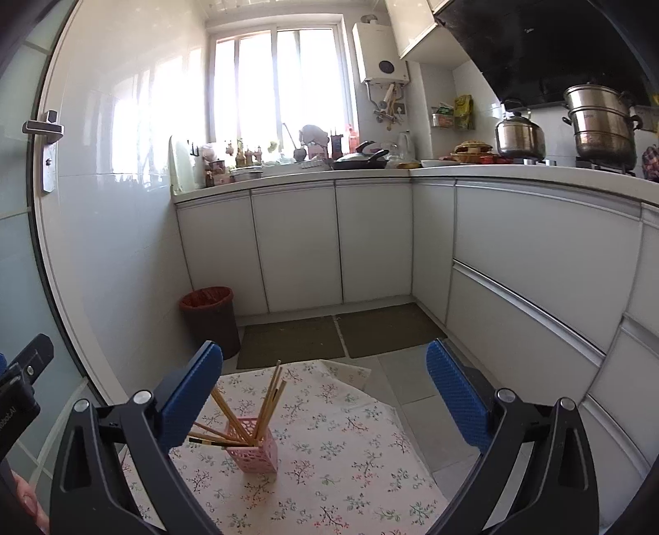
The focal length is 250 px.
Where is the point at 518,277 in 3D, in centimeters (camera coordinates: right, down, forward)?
(55.8, 1.7, 57.8)

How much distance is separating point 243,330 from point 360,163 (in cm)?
110.1

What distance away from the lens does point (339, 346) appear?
1.152 m

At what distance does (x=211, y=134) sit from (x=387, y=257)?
1.520 m

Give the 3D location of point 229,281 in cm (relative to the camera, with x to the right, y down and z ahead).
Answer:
(-49.5, 4.7, 124.8)

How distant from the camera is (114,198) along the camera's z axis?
1.959 feet

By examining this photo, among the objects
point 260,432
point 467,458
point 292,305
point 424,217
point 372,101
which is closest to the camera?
point 260,432

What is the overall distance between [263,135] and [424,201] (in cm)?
123.0

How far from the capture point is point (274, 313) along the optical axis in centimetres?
135.5

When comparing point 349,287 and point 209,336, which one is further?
point 349,287

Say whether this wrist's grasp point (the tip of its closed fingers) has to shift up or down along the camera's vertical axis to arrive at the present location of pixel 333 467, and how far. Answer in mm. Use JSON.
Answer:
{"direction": "down", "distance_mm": 321}

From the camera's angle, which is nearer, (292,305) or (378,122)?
(292,305)

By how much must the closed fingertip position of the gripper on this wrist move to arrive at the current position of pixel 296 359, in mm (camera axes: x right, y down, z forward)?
(-130, 352, 952)

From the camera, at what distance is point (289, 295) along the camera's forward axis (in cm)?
131.9

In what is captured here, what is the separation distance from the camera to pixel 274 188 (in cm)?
112.7

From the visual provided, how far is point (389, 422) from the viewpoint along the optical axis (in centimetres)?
45.3

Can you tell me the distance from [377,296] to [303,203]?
646 mm

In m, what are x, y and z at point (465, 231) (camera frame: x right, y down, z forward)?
(0.515, -0.152, 0.826)

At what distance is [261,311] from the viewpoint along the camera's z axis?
1.333m

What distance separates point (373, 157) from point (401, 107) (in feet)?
2.549

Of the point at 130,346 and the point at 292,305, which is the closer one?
the point at 130,346

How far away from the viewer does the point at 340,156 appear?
159.1 centimetres

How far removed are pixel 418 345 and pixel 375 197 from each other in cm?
73.7

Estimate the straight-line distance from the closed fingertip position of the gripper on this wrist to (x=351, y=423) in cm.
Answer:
43.9

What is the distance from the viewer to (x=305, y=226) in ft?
3.955

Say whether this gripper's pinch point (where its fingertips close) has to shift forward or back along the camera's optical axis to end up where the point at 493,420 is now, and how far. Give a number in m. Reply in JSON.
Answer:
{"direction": "back", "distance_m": 0.072}

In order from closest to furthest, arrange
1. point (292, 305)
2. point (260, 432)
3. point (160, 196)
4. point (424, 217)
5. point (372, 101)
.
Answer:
point (260, 432), point (160, 196), point (424, 217), point (292, 305), point (372, 101)
